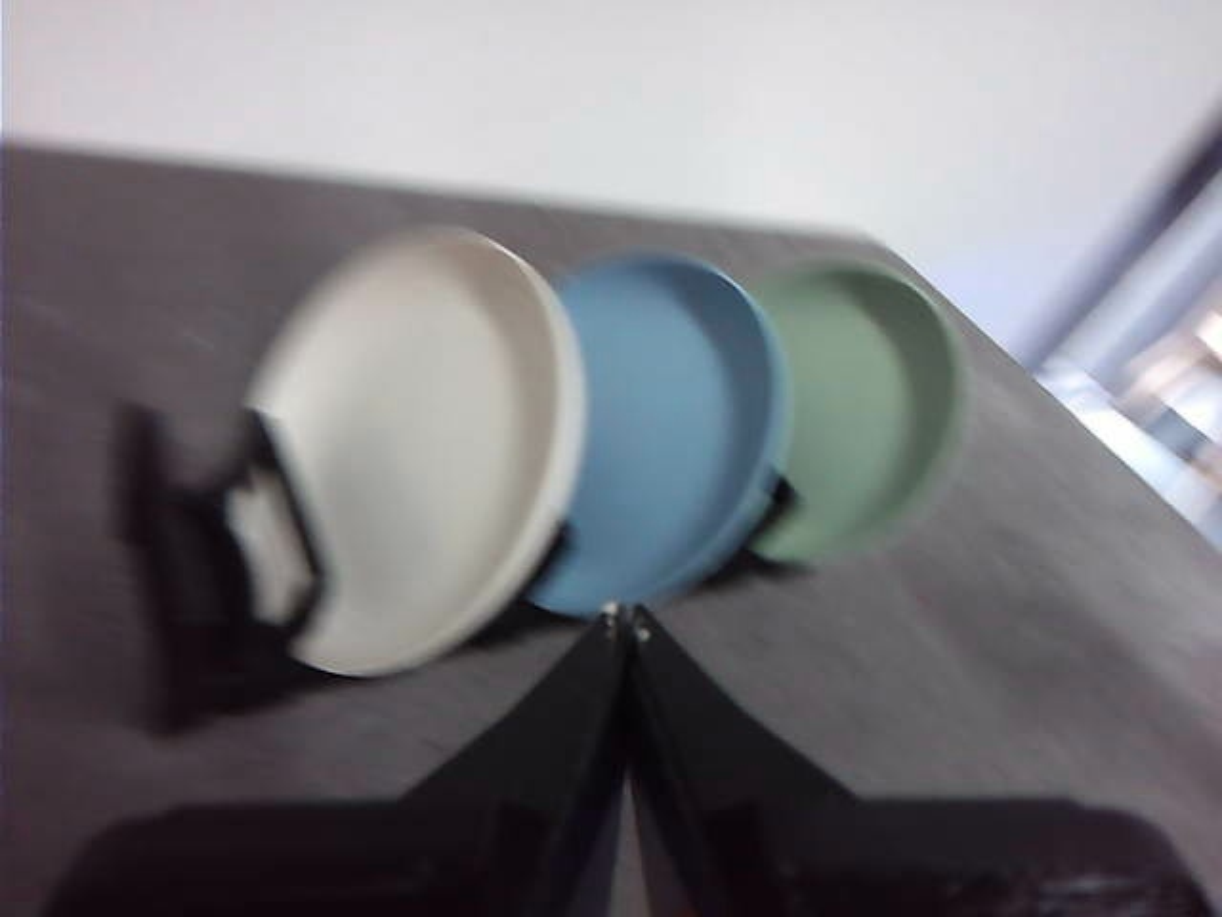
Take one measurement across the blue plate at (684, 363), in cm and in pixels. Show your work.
Physical size ≈ 17.7 cm
Edge pixels: (651, 601), (681, 259)
Size in pixels = √((681 - 651)² + (601 - 259)²) = 343 px
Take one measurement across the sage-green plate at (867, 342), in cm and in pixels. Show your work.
Physical size ≈ 17.5 cm
Edge pixels: (858, 262), (858, 549)
Size in pixels = 549 - 262 = 287 px
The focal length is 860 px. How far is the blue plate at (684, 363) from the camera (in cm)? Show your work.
Distance from the camera = focal length · physical size / size in pixels = 860 · 17.7 / 343 = 44.4 cm
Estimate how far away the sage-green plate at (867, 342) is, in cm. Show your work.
Distance from the camera = focal length · physical size / size in pixels = 860 · 17.5 / 287 = 52.4 cm
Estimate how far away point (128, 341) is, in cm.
51.2
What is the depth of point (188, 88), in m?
0.641
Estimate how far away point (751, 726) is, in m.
0.093
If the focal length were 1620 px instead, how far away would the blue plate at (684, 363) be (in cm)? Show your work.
Distance from the camera = focal length · physical size / size in pixels = 1620 · 17.7 / 343 = 83.6 cm
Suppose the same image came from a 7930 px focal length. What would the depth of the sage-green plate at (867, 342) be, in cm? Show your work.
Distance from the camera = focal length · physical size / size in pixels = 7930 · 17.5 / 287 = 483.5 cm
